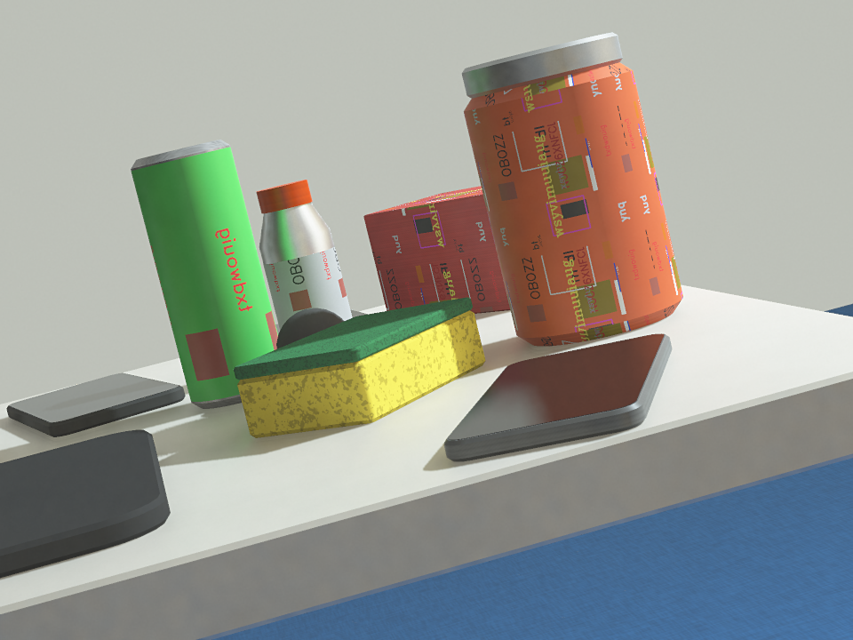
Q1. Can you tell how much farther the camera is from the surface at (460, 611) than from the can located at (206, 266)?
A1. Roughly 98.1 in

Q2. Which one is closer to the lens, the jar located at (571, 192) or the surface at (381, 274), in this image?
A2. The jar located at (571, 192)

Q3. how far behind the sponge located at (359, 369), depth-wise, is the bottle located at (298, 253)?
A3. Roughly 9.5 in

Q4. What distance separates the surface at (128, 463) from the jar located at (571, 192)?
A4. Roughly 9.5 in

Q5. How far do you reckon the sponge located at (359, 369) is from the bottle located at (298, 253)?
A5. Roughly 9.9 in

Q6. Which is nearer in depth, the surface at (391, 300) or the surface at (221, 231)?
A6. The surface at (221, 231)

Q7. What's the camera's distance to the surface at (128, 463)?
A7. Roughly 29.0 in

